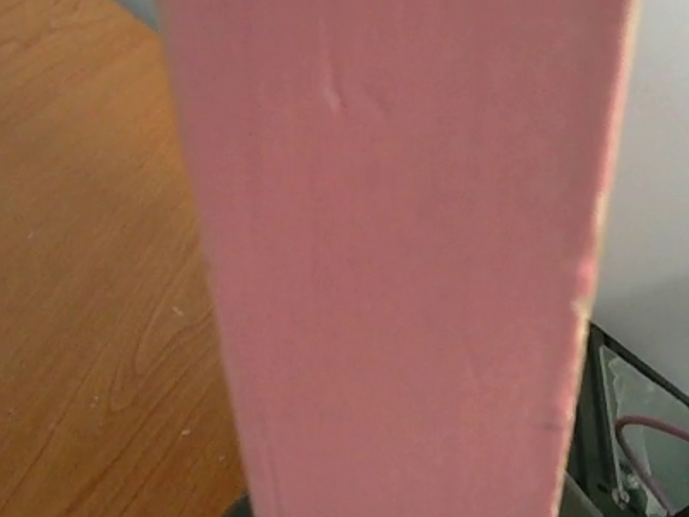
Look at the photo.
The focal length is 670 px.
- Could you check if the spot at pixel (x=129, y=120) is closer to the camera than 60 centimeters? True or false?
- True
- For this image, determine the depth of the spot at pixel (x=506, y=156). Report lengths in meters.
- Close to 0.044 meters.
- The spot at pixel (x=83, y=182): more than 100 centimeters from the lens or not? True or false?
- False
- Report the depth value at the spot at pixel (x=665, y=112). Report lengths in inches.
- That's 22.1 inches.
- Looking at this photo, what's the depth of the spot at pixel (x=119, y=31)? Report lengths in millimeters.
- Close to 538 millimeters.
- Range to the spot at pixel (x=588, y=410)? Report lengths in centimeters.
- I'd say 58.9 centimeters.
